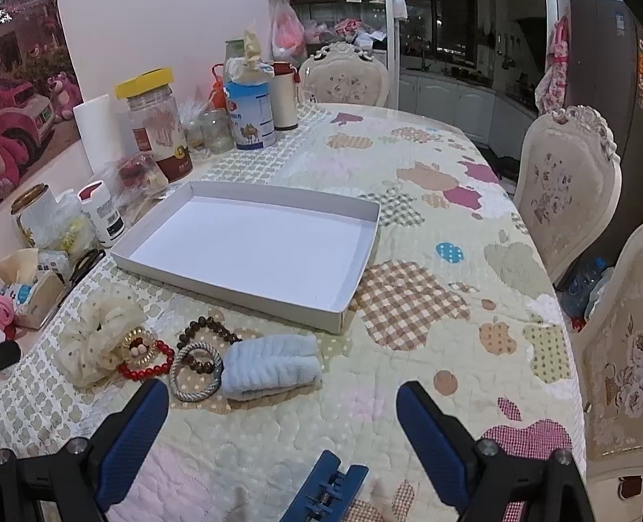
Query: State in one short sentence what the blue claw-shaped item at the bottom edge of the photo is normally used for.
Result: It is normally used to clip hair in place.
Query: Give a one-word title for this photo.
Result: Tabletop
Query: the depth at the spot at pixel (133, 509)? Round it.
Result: 15 centimetres
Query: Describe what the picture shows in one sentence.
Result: Two dark gripper jaws reach over a dining table with a patchwork-style cover, which holds an empty white shallow box, bracelets, a scrunchie, a blue claw clip and a cluster of containers, with ornate pale chairs around it and a kitchen behind.
